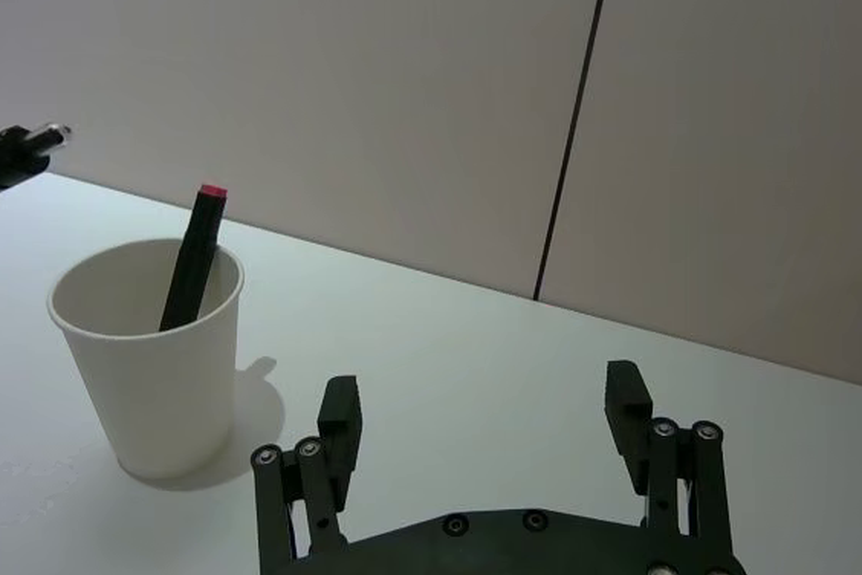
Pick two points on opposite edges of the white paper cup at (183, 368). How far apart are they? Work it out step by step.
True size: about 12.8 cm
Edges: (125, 245), (220, 447)
Size in pixels = sqrt((220 - 125)^2 + (447 - 245)^2) = 223 px
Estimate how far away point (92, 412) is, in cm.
37.1
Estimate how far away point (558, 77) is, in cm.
43.5
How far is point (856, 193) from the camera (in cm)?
41.0
